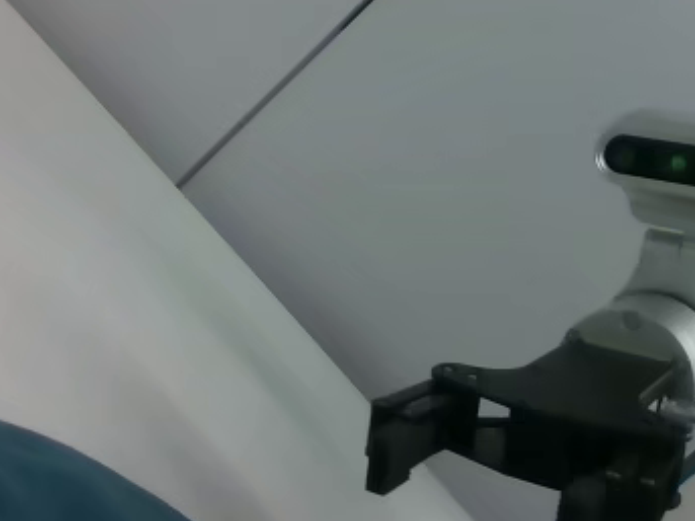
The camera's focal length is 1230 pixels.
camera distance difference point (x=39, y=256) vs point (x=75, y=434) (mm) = 100
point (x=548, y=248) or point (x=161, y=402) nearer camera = point (x=161, y=402)
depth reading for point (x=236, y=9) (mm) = 874
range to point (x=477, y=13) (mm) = 837
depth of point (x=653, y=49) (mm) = 815
